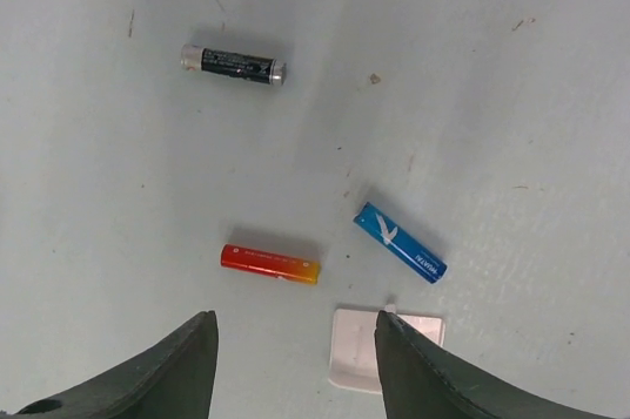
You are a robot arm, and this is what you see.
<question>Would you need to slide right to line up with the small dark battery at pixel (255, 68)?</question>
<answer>No</answer>
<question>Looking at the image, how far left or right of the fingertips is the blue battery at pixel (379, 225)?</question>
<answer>The arm's lateral step to align the jaws with the blue battery at pixel (379, 225) is 3.4 cm right.</answer>
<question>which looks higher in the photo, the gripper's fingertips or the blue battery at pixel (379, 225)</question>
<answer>The blue battery at pixel (379, 225) is higher in the photo.</answer>
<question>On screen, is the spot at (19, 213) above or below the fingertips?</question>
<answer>In the photo, the spot at (19, 213) is above the fingertips.</answer>
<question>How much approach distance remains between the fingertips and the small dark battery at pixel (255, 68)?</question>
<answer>In the pointing direction, the distance still to close between the jaws and the small dark battery at pixel (255, 68) is 9.6 cm.</answer>
